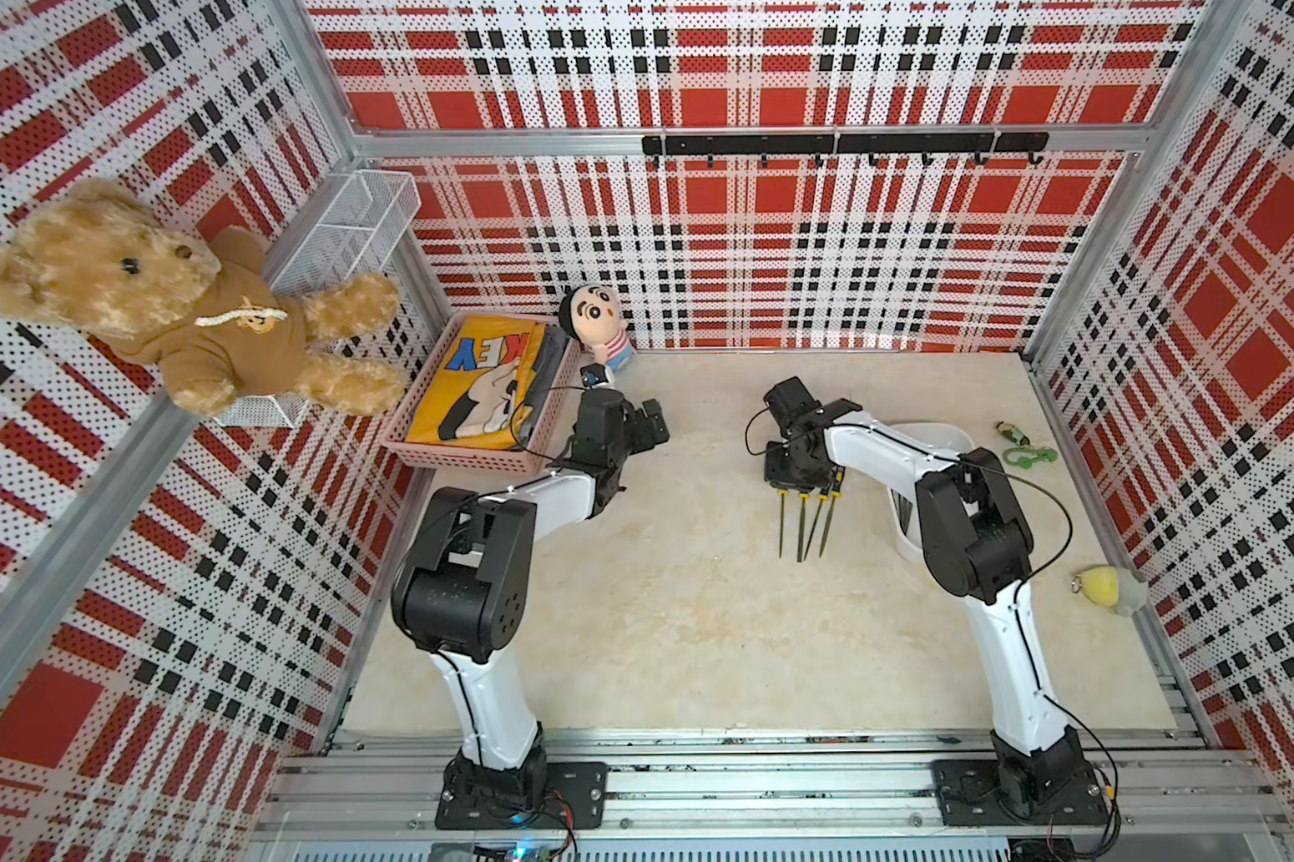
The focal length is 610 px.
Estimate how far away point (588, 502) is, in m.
0.719
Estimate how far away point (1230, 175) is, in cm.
80.8
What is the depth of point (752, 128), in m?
0.926
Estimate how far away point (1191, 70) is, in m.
0.834
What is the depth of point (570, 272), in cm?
114.9
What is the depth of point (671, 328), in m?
1.266
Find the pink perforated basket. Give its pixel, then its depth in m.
(482, 458), 1.021 m
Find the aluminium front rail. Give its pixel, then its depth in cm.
(778, 776), 77.5 cm
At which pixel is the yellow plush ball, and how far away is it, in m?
(1100, 582), 0.877 m
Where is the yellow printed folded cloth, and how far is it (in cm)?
(479, 391), 108.7 cm
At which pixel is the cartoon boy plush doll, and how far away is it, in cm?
(591, 311), 110.6 cm
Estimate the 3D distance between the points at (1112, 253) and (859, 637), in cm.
78.0
